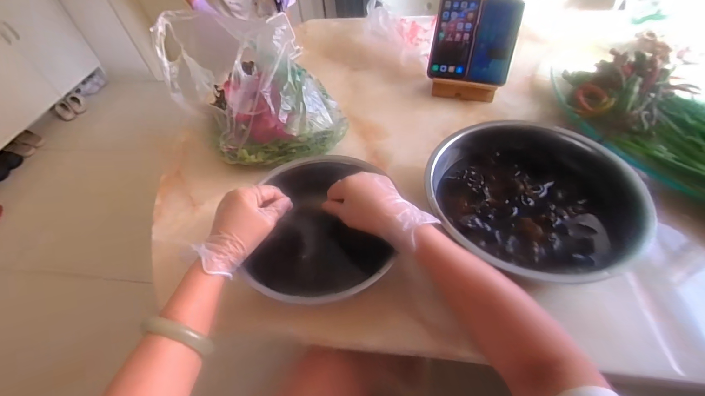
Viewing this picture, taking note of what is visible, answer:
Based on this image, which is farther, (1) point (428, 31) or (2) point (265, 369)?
(1) point (428, 31)

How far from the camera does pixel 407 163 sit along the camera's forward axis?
0.552m

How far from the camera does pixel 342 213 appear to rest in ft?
1.273

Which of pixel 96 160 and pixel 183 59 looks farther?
pixel 96 160

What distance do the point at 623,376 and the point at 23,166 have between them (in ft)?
9.347

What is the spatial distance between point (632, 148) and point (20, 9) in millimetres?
2943

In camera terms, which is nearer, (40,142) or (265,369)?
(265,369)

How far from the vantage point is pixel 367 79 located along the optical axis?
756 millimetres

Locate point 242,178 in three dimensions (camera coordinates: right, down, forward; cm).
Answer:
(-20.0, -3.6, 58.6)

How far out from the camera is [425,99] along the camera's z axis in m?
0.700

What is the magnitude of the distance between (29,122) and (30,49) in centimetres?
43.8

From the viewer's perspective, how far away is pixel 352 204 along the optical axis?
0.375m

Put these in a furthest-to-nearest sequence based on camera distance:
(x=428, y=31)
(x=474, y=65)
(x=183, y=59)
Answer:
(x=428, y=31) → (x=474, y=65) → (x=183, y=59)

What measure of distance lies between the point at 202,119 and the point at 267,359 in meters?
0.422

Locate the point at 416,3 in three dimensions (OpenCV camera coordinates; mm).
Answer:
(254, -773, 1280)

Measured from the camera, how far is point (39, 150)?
2050 millimetres

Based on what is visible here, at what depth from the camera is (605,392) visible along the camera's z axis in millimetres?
279

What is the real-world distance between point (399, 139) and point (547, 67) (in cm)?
41.2

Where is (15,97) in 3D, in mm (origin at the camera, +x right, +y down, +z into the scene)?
(-2028, -602, 1937)

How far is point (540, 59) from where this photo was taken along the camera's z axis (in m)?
0.790

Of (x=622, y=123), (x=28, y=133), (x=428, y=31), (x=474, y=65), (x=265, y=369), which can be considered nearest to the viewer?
(x=265, y=369)

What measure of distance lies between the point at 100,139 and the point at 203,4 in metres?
1.434

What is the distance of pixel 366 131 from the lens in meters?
0.630
